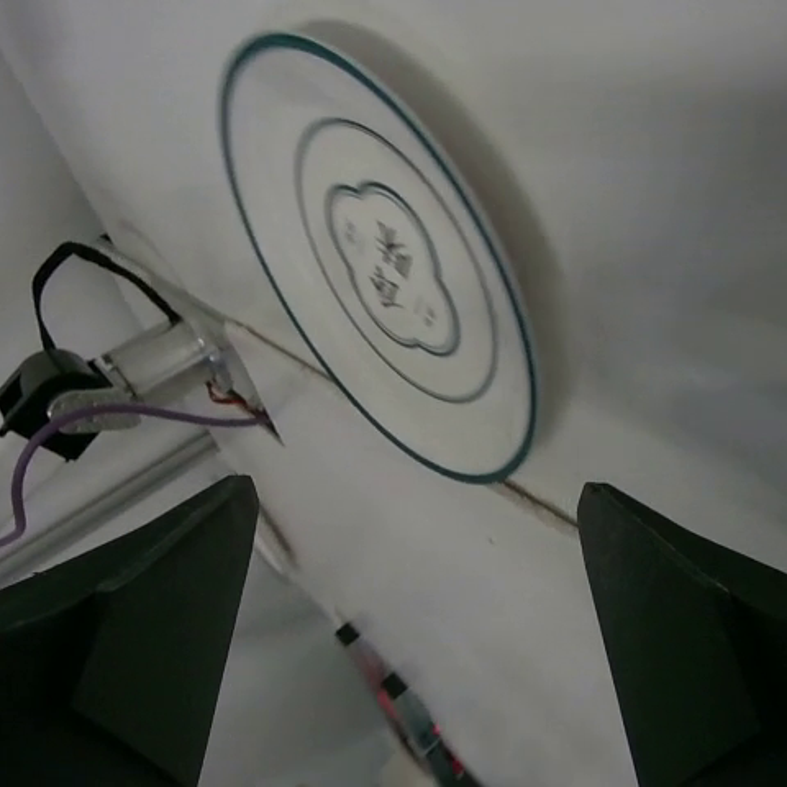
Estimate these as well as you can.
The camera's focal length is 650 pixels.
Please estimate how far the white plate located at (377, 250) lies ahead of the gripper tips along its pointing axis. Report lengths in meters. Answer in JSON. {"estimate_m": 0.127}
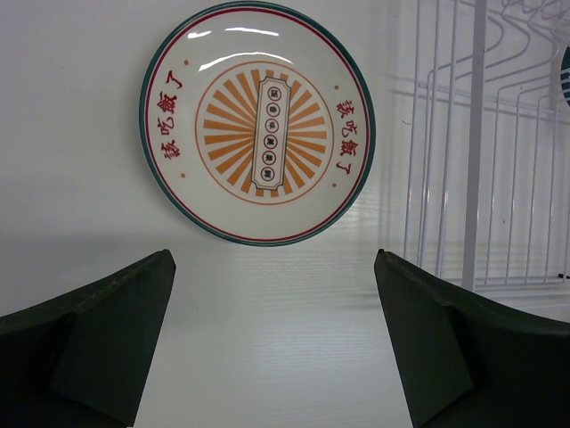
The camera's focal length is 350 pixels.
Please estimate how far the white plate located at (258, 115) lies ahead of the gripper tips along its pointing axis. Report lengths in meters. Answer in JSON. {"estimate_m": 0.177}
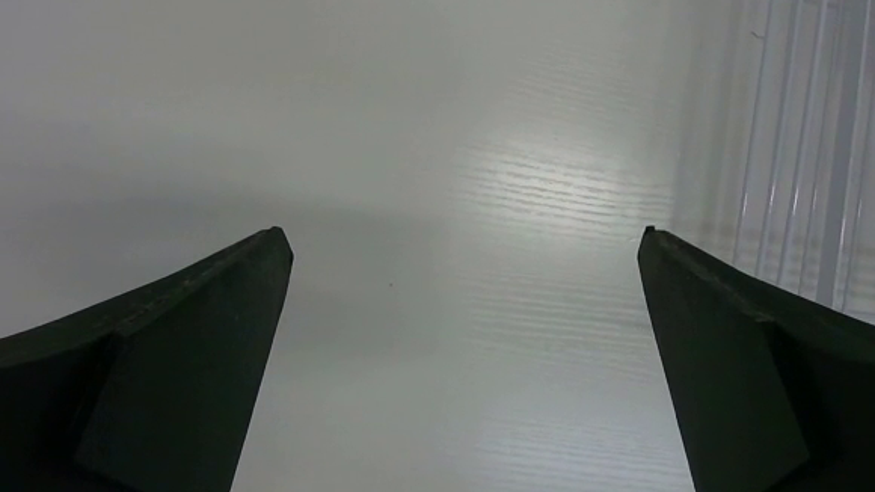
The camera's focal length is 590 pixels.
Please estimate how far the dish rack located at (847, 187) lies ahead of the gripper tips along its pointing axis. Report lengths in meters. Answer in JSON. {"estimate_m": 0.148}
